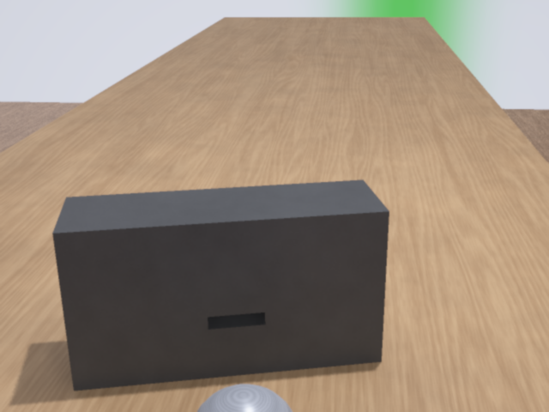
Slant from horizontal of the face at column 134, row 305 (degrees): 90
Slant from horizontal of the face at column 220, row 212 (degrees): 0
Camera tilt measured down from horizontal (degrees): 21
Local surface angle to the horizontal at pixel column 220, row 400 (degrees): 23
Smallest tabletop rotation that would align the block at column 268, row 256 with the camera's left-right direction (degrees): 8
